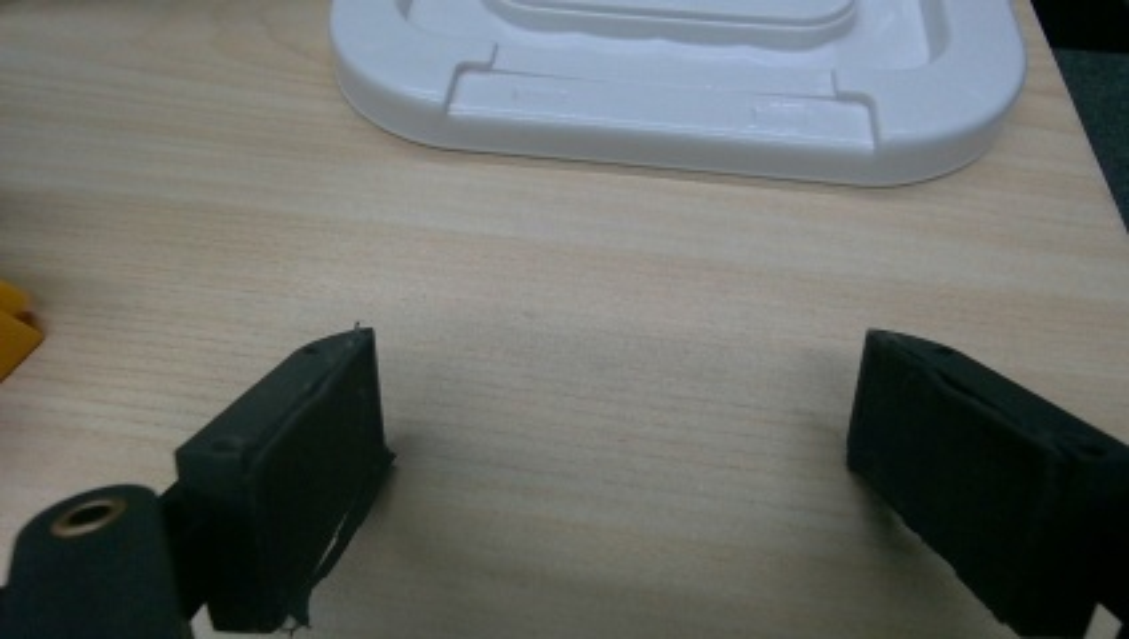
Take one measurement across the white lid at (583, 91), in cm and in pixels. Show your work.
True size ≈ 15.1 cm
Edges: (344, 91), (1018, 91)
Size in pixels = 1018 - 344 = 674 px
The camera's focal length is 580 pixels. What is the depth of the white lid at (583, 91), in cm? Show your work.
Depth = focal length × true size / size in pixels = 580 × 15.1 / 674 = 13.0 cm
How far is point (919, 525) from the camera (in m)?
0.075
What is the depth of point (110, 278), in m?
0.119
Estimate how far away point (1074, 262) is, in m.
0.119
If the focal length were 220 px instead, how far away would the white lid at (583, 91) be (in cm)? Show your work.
Depth = focal length × true size / size in pixels = 220 × 15.1 / 674 = 4.9 cm
